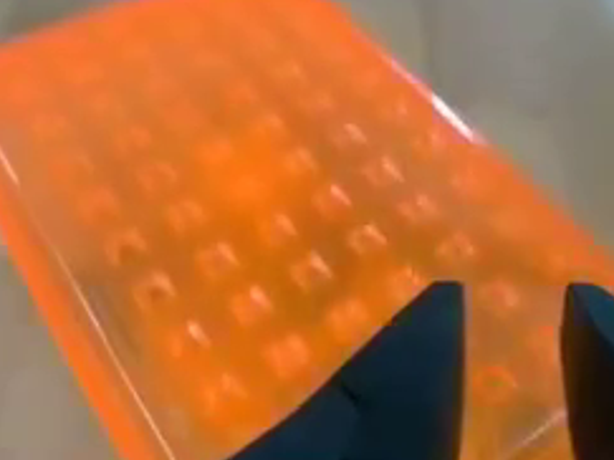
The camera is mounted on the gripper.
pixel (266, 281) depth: 8.4 inches.
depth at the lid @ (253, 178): 9.2 inches.
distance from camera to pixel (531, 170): 12.2 inches.
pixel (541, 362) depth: 7.5 inches.
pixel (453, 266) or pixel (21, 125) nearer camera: Pixel (453, 266).
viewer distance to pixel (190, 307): 8.3 inches.
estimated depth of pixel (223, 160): 9.4 inches.
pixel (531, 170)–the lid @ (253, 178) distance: 5.0 inches.
